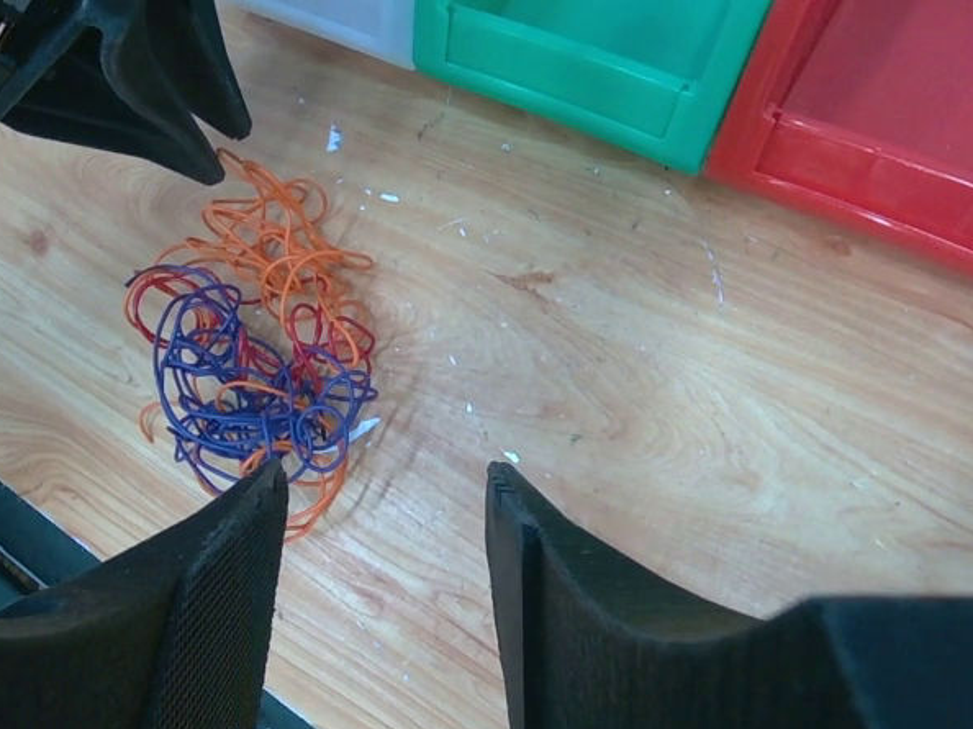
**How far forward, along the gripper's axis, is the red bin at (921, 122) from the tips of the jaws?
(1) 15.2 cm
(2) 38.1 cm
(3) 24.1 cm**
1

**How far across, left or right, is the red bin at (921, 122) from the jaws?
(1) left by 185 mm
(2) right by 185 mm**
2

